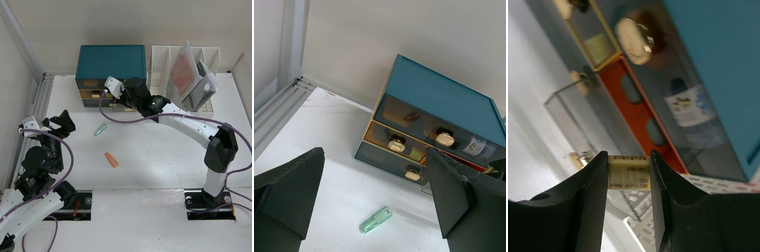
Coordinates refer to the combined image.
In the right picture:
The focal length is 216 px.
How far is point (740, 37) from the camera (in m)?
0.212
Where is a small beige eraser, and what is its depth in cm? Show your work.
Location: (629, 171)
Edge pixels: (629, 156), (629, 190)
Span in the image = 190 − 156 = 34 px
True span ≈ 2.0 cm
Depth = focal length × true span / span in the image = 216 × 2.0 / 34 = 12.7 cm
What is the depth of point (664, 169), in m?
0.105
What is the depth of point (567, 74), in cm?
35.0
